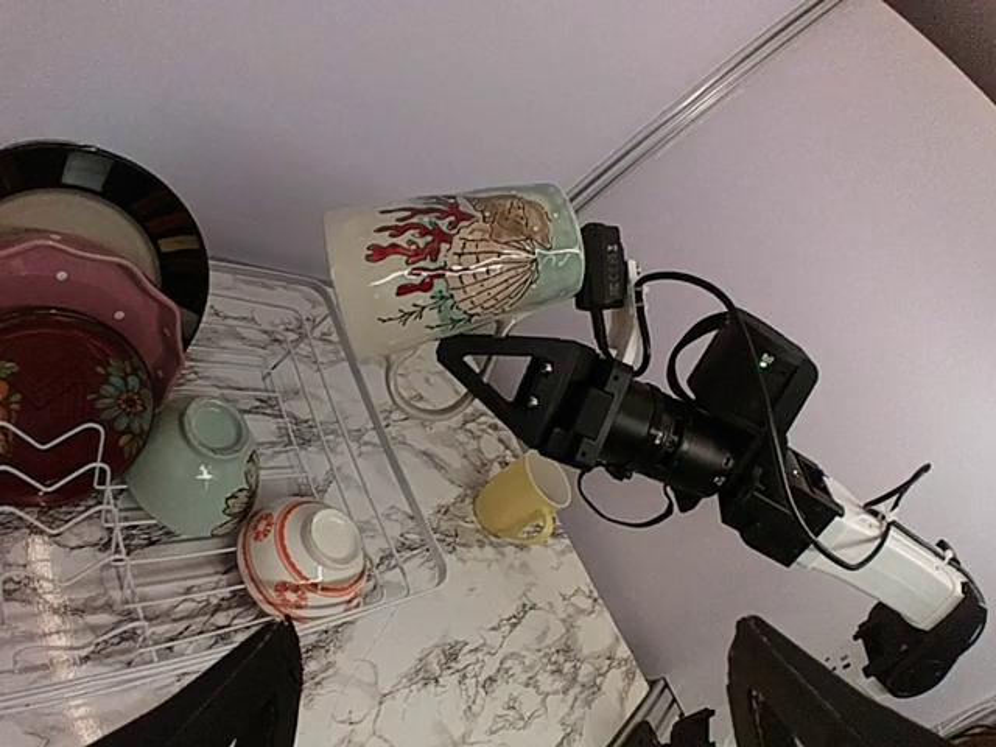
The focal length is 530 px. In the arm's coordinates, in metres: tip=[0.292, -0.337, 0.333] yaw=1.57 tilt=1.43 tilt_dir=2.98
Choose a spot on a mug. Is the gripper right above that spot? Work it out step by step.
Mug: at (459, 273)
Spot straight below the gripper: (149, 746)
Offset right in the image ≈ -0.005 m (measured in the arm's xy plane; from this camera angle, the point appears right of the landing spot)
Offset up in the image ≈ 0.206 m
Image right, in the arm's axes = (cos(yaw), sin(yaw)) = (cos(1.57), sin(1.57)) = (0.001, 1.000)
Image up, in the arm's axes = (-sin(yaw), cos(yaw)) = (-1.000, 0.001)
Move = offset right × image right + offset up × image up = -0.005 × (0.001, 1.000) + 0.206 × (-1.000, 0.001) = (-0.206, -0.005) m
Goal = tip + move = (0.292, -0.337) + (-0.206, -0.005) = (0.086, -0.342) m
Distance to move = √((-0.206)² + (-0.005)²) = 0.206 m
Lined up (within 0.02 m)? 0.206 ≥ 0.02, so no
